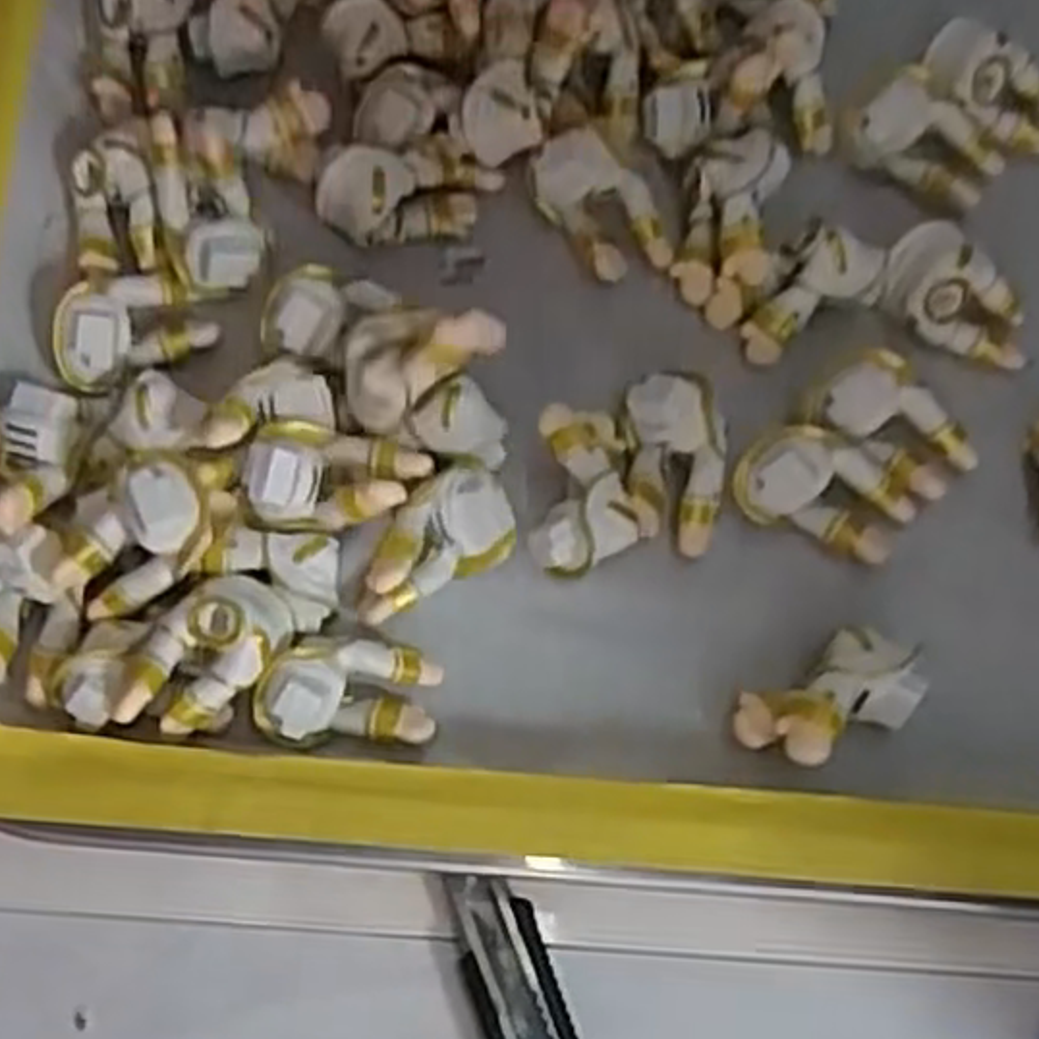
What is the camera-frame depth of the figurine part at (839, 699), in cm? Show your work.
Opposite edges: (751, 753), (910, 650)
Actual size across the view ≈ 3.3 cm
Apparent size = √((910 - 751)² + (753 - 650)²) = 189 px
Focal length ≈ 1340 px
Depth = focal length × actual size / apparent size = 1340 × 3.3 / 189 = 23.4 cm
